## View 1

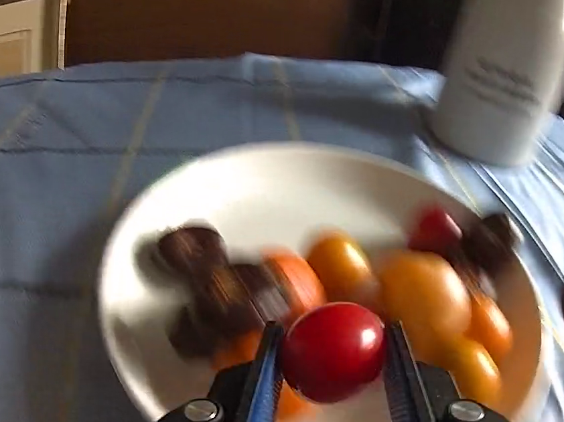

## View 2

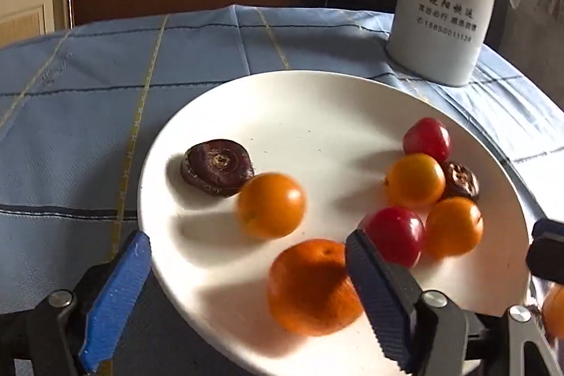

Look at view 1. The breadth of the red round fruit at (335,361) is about 0.03 m.
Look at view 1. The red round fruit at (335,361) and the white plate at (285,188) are 0.21 m apart.
